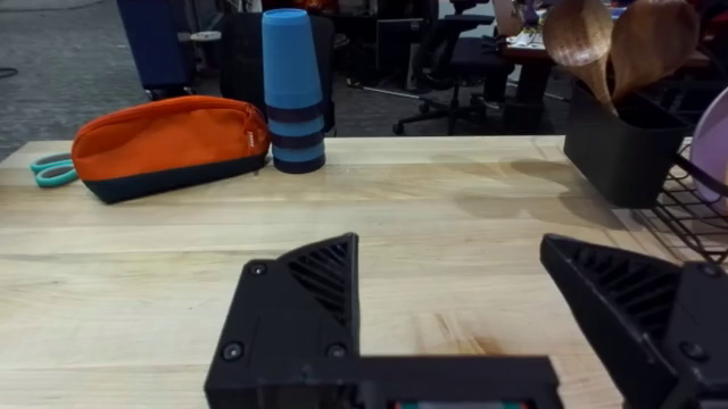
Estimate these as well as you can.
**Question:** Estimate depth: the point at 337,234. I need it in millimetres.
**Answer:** 465

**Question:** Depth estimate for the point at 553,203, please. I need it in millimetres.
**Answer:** 515

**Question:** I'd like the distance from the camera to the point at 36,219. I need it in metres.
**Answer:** 0.481

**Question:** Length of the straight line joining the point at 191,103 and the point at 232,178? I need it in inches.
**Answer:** 4.2

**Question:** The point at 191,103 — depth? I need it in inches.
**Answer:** 20.9

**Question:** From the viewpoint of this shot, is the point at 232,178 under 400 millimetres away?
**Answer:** no

